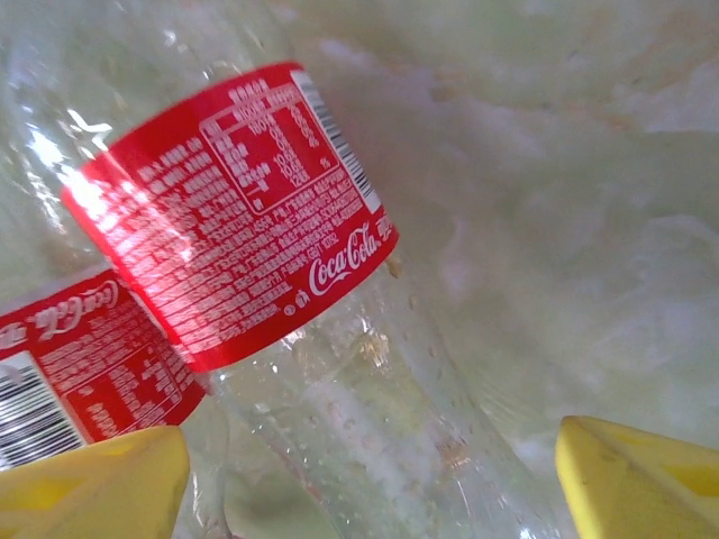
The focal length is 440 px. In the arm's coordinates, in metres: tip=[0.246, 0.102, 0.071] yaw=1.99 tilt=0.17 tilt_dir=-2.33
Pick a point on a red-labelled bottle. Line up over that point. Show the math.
Red-labelled bottle: at (236, 224)
Going straight down, the gripper lands at: (380, 331)
Offset right in the image ≈ -0.024 m
Offset up in the image ≈ 0.048 m
Image right, in the arm's axes = (cos(yaw), sin(yaw)) = (cos(1.99), sin(1.99)) = (-0.407, 0.913)
Image up, in the arm's axes = (-sin(yaw), cos(yaw)) = (-0.913, -0.407)
Move = offset right × image right + offset up × image up = -0.024 × (-0.407, 0.913) + 0.048 × (-0.913, -0.407) = (-0.034, -0.041) m
Target = tip + move = (0.246, 0.102) + (-0.034, -0.041) = (0.212, 0.061) m
Distance to move = √((-0.034)² + (-0.041)²) = 0.053 m
Already lined up (within 0.02 m)? 0.053 ≥ 0.02, so no
